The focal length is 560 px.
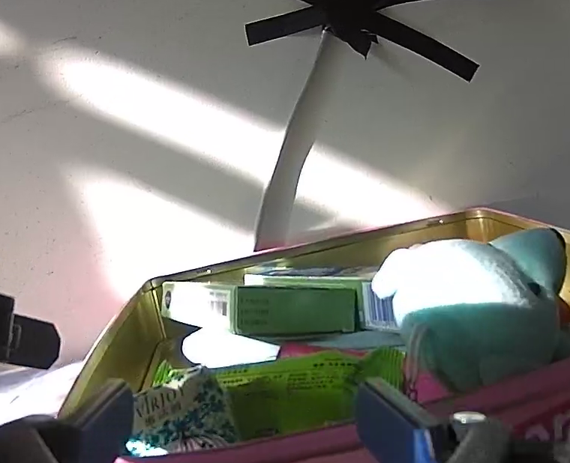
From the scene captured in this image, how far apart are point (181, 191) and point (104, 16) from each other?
0.17 m

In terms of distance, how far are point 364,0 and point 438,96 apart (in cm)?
10.2

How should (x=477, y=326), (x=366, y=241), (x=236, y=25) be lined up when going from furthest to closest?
1. (x=366, y=241)
2. (x=236, y=25)
3. (x=477, y=326)

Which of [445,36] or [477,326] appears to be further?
[445,36]

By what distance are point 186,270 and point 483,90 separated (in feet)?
0.99

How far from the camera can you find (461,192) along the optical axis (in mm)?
474

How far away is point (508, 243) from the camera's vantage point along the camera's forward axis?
0.22 meters

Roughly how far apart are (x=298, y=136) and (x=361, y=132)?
5.3 centimetres

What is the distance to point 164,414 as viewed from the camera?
0.21 metres

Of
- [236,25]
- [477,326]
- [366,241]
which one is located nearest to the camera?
[477,326]

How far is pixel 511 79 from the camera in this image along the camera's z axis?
45.5cm

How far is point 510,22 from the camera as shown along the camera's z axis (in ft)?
1.46

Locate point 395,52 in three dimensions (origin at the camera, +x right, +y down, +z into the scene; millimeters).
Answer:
(94, -151, 447)

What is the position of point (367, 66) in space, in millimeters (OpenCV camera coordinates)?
(69, -138, 448)

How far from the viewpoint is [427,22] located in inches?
17.41

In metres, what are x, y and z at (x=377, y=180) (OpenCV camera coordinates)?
(0.079, -0.044, 0.469)

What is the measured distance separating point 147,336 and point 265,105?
20.8cm

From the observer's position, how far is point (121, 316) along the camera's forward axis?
0.35 metres

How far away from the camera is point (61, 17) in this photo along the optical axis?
0.43 meters

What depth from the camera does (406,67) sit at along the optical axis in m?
0.45

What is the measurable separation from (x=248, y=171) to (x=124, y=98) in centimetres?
12.1

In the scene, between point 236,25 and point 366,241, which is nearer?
point 236,25

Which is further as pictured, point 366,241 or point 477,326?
point 366,241
